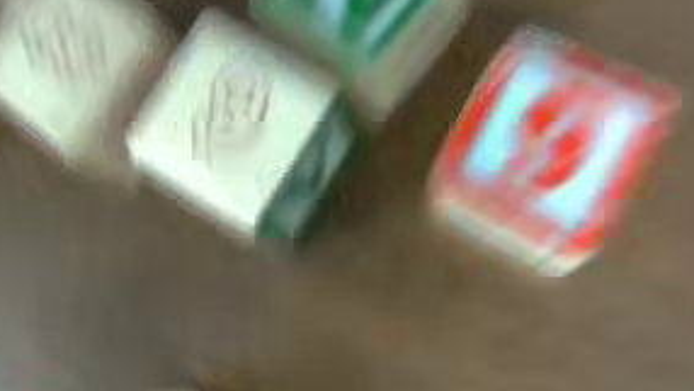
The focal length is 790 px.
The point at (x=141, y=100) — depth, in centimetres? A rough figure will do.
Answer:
17 cm
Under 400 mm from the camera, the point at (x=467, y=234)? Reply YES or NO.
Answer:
YES
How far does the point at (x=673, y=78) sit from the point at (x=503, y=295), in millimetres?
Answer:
59 mm
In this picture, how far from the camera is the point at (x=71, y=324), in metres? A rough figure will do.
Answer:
0.18 m
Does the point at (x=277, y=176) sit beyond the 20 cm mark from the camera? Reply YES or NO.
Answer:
NO
